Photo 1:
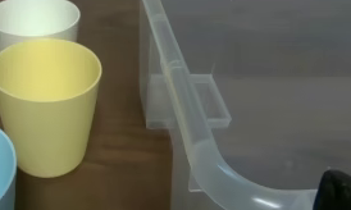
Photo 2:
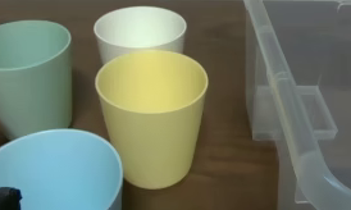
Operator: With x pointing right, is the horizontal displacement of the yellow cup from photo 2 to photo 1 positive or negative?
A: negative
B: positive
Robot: A
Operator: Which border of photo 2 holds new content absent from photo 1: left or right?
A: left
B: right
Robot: A
